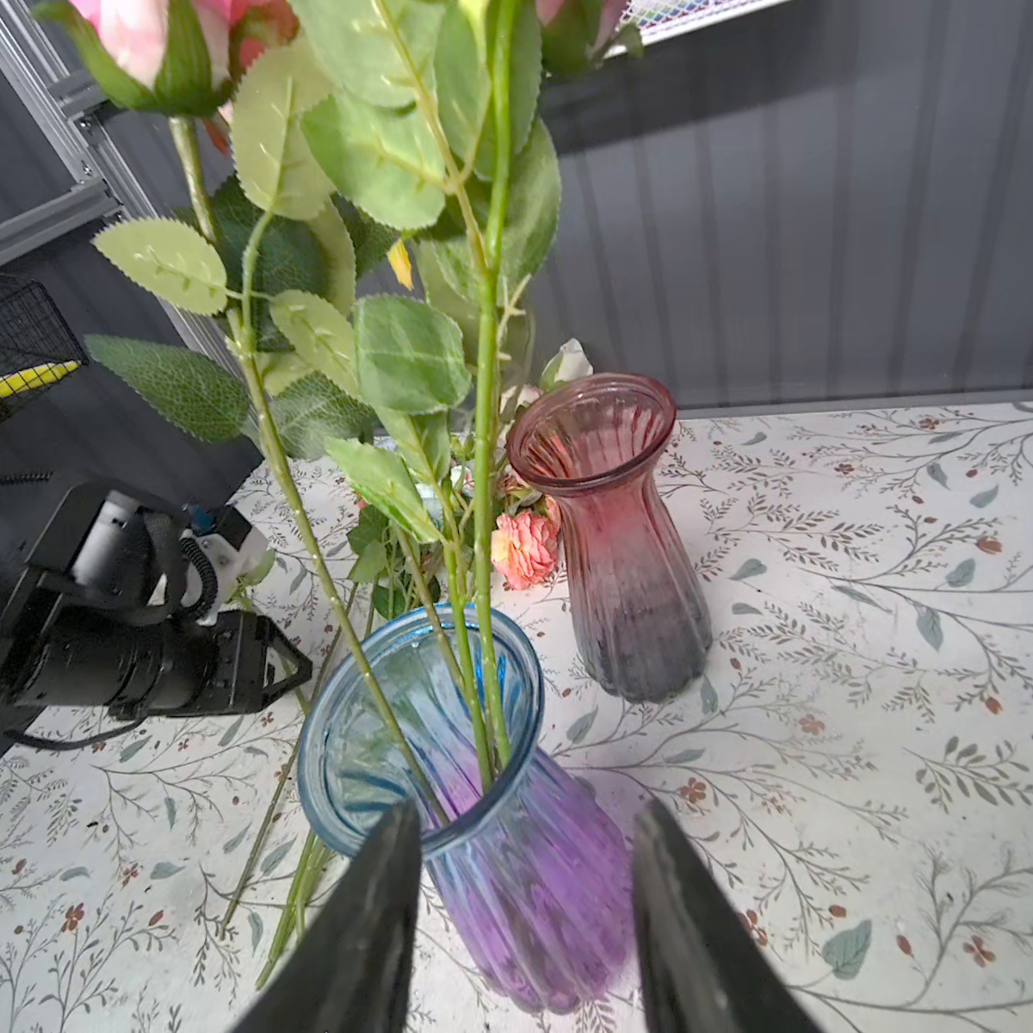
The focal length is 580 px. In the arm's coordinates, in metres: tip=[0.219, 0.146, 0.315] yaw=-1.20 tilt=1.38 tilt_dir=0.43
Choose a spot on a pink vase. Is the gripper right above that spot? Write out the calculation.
Pink vase: pixel (615, 536)
Spot straight below the gripper: below the image
Offset right in the image ≈ 0.018 m
Offset up in the image ≈ 0.216 m
Image right, in the arm's axes = (cos(yaw), sin(yaw)) = (cos(-1.20), sin(-1.20)) = (0.362, -0.932)
Image up, in the arm's axes = (-sin(yaw), cos(yaw)) = (0.932, 0.362)
Move = offset right · image right + offset up · image up = 0.018 · (0.362, -0.932) + 0.216 · (0.932, 0.362) = (0.208, 0.061) m
Goal = tip + move = (0.219, 0.146) + (0.208, 0.061) = (0.427, 0.207) m
Length of the move = √(0.208² + 0.061²) = 0.217 m
Lined up (within 0.02 m)? 0.217 ≥ 0.02, so no
